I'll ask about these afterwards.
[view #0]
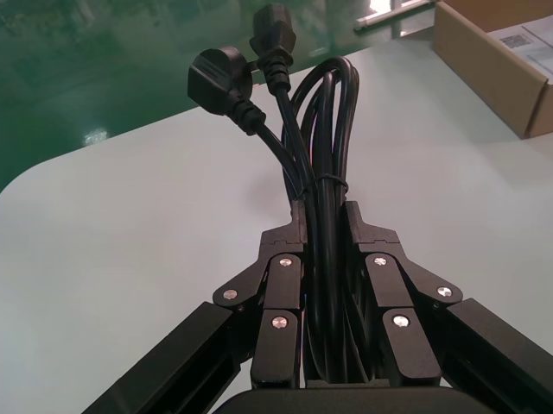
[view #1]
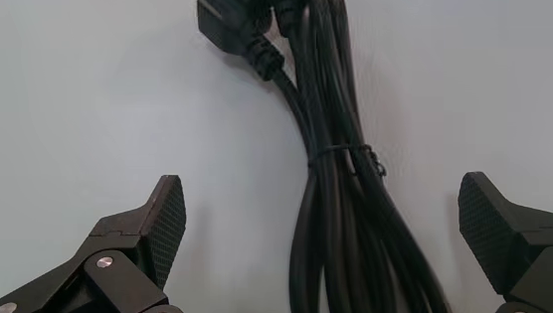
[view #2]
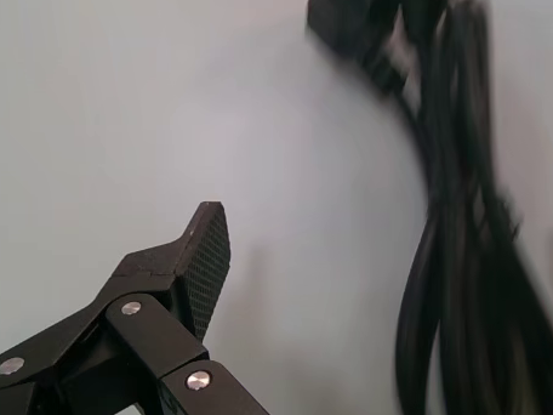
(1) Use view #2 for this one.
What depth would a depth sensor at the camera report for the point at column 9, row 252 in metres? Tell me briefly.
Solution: Approximately 0.253 m.
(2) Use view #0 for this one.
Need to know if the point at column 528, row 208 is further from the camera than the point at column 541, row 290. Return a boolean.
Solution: True
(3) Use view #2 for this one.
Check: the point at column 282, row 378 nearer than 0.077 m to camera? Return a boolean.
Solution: False
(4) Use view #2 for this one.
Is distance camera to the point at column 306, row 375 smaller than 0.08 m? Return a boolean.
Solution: False
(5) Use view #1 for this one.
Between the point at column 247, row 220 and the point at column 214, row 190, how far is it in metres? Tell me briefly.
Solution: roughly 0.023 m
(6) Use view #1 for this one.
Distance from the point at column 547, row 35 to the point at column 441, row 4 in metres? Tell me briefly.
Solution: Around 0.056 m, point to point.
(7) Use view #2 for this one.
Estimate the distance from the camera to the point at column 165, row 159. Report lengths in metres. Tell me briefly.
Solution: Approximately 0.248 m.
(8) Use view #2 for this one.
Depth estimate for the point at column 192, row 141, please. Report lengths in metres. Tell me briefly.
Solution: About 0.248 m from the camera.
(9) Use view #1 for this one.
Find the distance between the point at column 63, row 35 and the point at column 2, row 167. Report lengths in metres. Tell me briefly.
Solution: Approximately 0.091 m.
